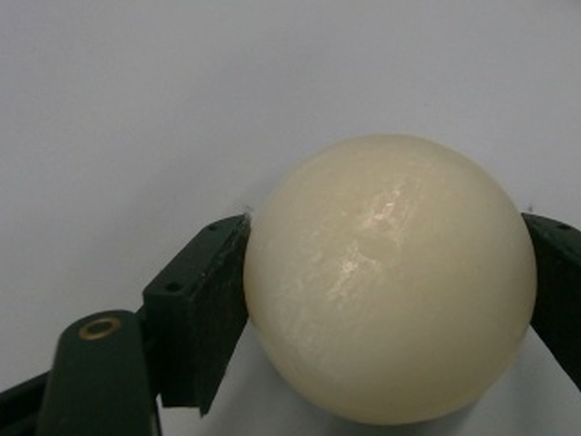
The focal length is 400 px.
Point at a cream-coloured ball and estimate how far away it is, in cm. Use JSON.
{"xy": [389, 267], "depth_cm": 7.3}
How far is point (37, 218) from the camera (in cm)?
12.7
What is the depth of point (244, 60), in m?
0.149
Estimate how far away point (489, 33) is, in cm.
15.3
